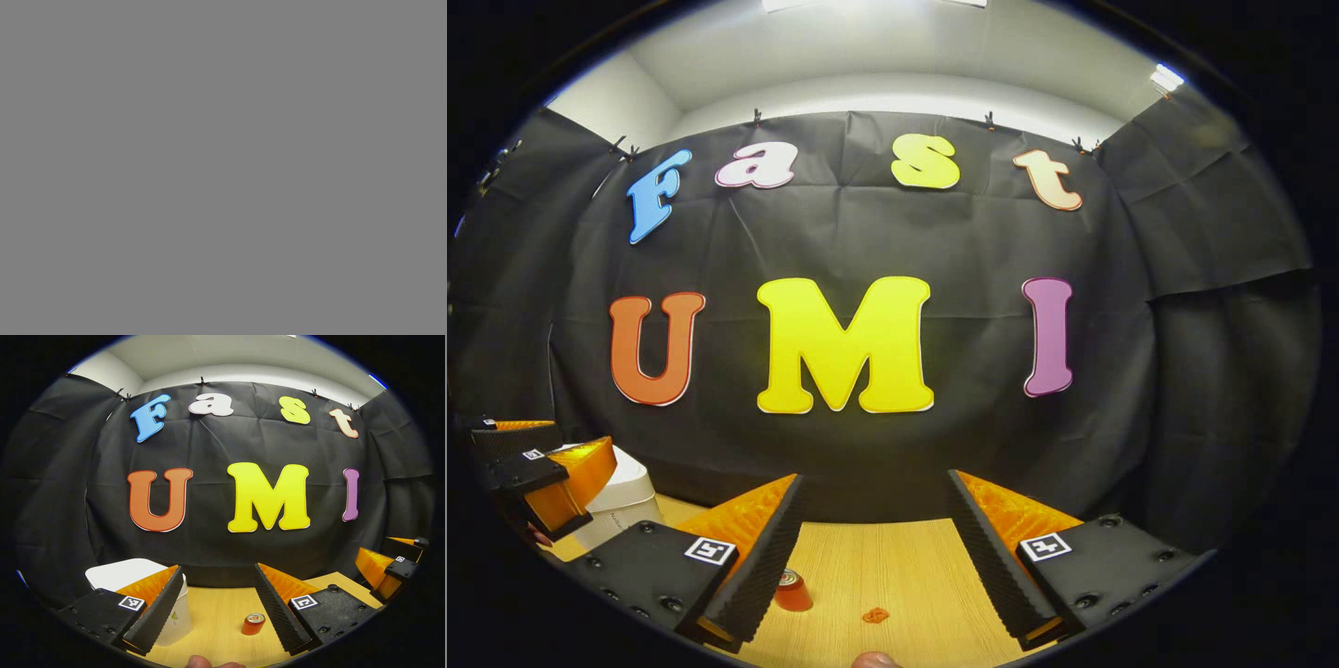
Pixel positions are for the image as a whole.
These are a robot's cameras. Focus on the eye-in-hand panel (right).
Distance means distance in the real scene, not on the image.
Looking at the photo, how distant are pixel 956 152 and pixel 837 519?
3.909ft

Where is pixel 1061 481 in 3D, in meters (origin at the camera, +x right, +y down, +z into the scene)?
(0.463, 0.444, 0.619)

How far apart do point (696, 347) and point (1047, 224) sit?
3.149 feet

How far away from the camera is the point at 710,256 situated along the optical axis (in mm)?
591

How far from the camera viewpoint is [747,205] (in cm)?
61.8

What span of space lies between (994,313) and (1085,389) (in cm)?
33.9

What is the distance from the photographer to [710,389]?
54.9cm

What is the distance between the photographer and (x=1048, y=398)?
0.62m

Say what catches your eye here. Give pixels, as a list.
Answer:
- small orange crumpled scrap (875, 615)
- can (791, 592)
- bin (627, 496)

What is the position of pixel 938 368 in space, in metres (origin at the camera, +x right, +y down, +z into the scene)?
(0.095, 0.078, 0.605)

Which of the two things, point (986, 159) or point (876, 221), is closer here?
point (876, 221)

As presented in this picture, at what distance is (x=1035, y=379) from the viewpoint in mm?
615

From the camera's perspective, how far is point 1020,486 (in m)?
0.61

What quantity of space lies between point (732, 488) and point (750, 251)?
627 millimetres

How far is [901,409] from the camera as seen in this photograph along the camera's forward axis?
58.1 centimetres

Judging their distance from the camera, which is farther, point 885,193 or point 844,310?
point 885,193

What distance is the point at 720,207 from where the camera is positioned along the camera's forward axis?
23.93 inches
